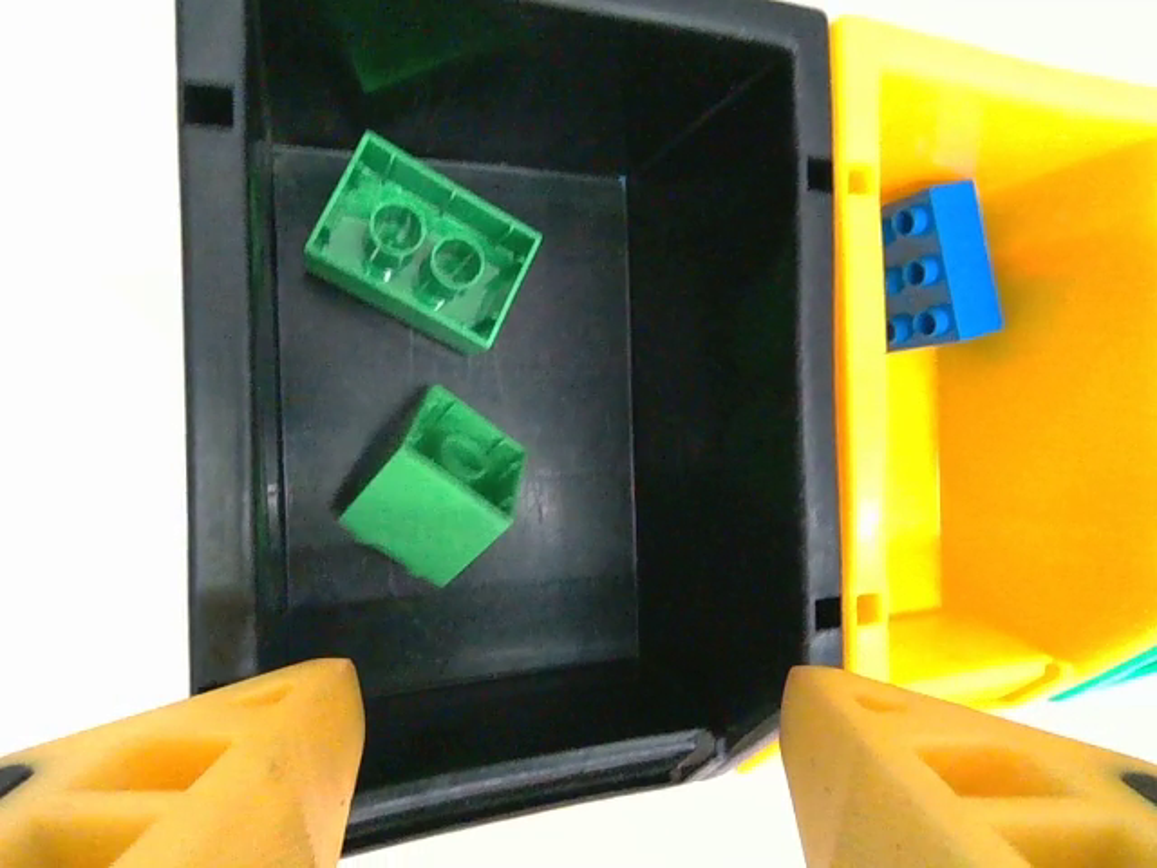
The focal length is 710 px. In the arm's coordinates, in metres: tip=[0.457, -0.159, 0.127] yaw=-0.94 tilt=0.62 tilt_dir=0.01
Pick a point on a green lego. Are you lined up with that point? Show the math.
Green lego: at (440, 501)
Spot straight below the gripper: (419, 579)
Error right in the picture ≈ -0.002 m
Error up in the picture ≈ 0.023 m
Picture right, in the arm's axes = (cos(yaw), sin(yaw)) = (cos(-0.94), sin(-0.94)) = (0.590, -0.808)
Picture up, in the arm's axes = (-sin(yaw), cos(yaw)) = (0.808, 0.590)
Move = error right × picture right + error up × picture up = -0.002 × (0.590, -0.808) + 0.023 × (0.808, 0.590) = (0.017, 0.015) m
New position = tip + move = (0.457, -0.159) + (0.017, 0.015) = (0.474, -0.144) m
Length of the move = √(0.017² + 0.015²) = 0.023 m
Lined up (within 0.02 m)? 0.023 ≥ 0.02, so no
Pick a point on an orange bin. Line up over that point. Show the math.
Orange bin: at (998, 456)
Spot straight below the gripper: (419, 579)
Error right in the picture ≈ 0.183 m
Error up in the picture ≈ 0.036 m
Picture right, in the arm's axes = (cos(yaw), sin(yaw)) = (cos(-0.94), sin(-0.94)) = (0.590, -0.808)
Picture up, in the arm's axes = (-sin(yaw), cos(yaw)) = (0.808, 0.590)
Move = error right × picture right + error up × picture up = 0.183 × (0.590, -0.808) + 0.036 × (0.808, 0.590) = (0.137, -0.127) m
New position = tip + move = (0.457, -0.159) + (0.137, -0.127) = (0.594, -0.286) m
Length of the move = √(0.137² + (-0.127)²) = 0.187 m
Already lined up (within 0.02 m)? 0.187 ≥ 0.02, so no
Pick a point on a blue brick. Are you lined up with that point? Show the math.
Blue brick: at (937, 266)
Spot straight below the gripper: (419, 579)
Error right in the picture ≈ 0.149 m
Error up in the picture ≈ 0.093 m
Picture right, in the arm's axes = (cos(yaw), sin(yaw)) = (cos(-0.94), sin(-0.94)) = (0.590, -0.808)
Picture up, in the arm's axes = (-sin(yaw), cos(yaw)) = (0.808, 0.590)
Move = error right × picture right + error up × picture up = 0.149 × (0.590, -0.808) + 0.093 × (0.808, 0.590) = (0.163, -0.066) m
New position = tip + move = (0.457, -0.159) + (0.163, -0.066) = (0.620, -0.225) m
Length of the move = √(0.163² + (-0.066)²) = 0.176 m
Lined up (within 0.02 m)? 0.176 ≥ 0.02, so no
